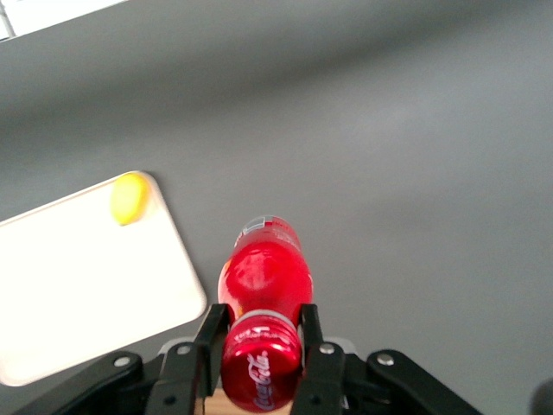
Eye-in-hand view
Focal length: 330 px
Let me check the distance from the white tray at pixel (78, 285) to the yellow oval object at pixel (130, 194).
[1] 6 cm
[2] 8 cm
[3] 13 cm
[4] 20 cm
4
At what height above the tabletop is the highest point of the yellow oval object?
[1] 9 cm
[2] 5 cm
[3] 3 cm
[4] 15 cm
2
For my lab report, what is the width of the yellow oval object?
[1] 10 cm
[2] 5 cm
2
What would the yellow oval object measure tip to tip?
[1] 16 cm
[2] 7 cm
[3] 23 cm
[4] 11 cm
2
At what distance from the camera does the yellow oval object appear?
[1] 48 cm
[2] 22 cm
1
